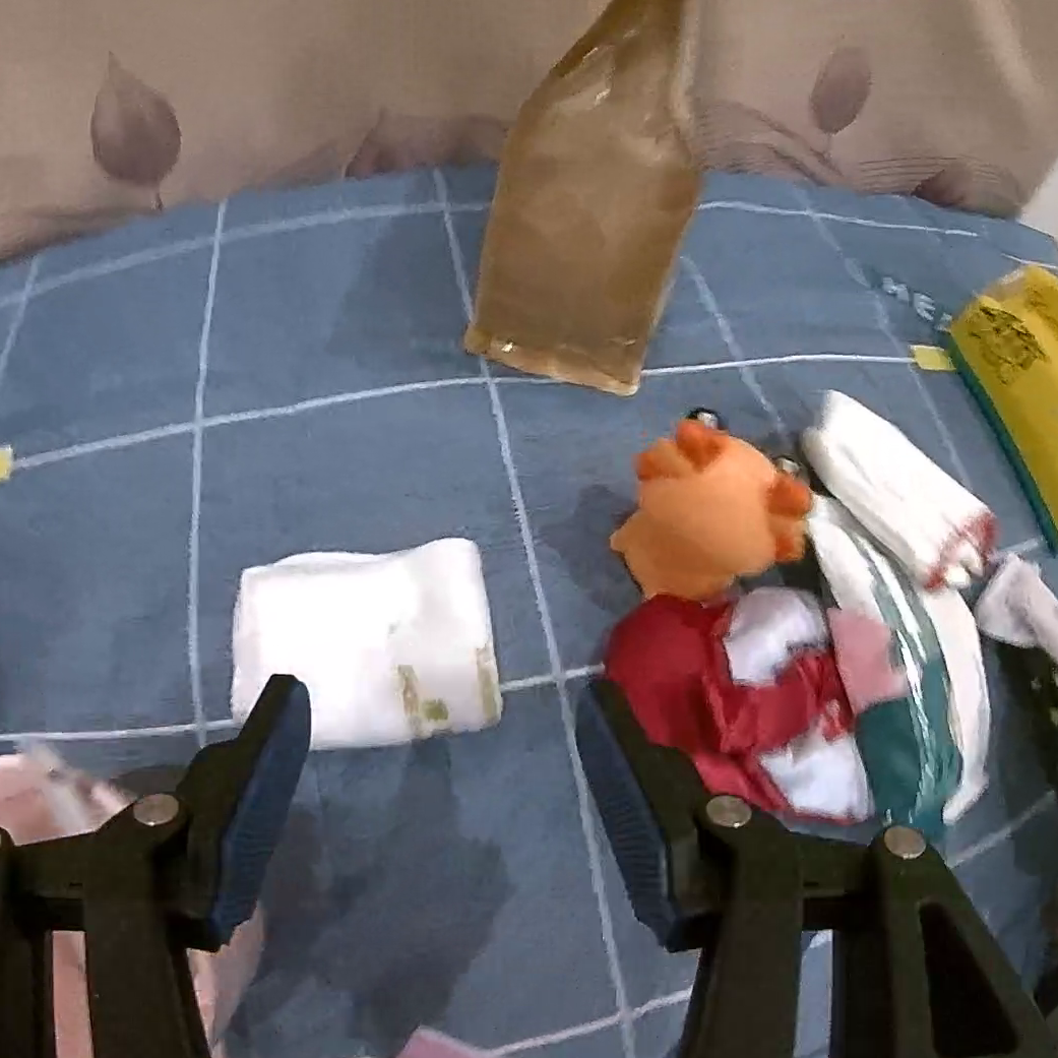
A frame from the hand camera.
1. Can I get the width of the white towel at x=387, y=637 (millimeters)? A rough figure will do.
78 millimetres
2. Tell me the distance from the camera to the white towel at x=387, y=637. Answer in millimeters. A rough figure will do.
184 millimetres
